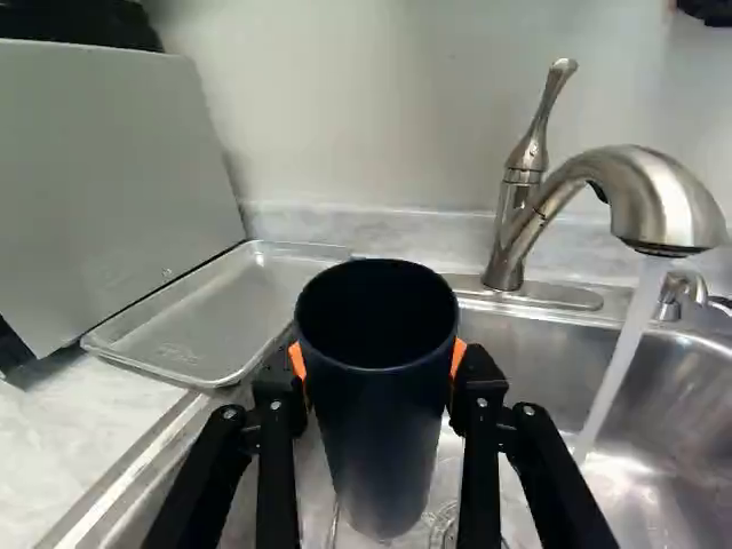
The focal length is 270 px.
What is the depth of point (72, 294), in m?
0.30
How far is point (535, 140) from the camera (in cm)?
30.3
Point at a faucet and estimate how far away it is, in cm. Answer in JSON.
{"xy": [665, 214], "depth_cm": 14.4}
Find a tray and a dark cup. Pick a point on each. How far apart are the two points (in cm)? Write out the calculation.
Tray: pixel (201, 331), depth: about 36.0 cm
Dark cup: pixel (374, 319), depth: about 17.6 cm
Gap across the image: about 23.3 cm
Depth gap = 36.0 - 17.6 = 18.4 cm
Total distance = sqrt(gap across the image^2 + depth gap^2) = sqrt(23.3^2 + 18.4^2) = 29.7 cm
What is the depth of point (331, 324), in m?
0.16
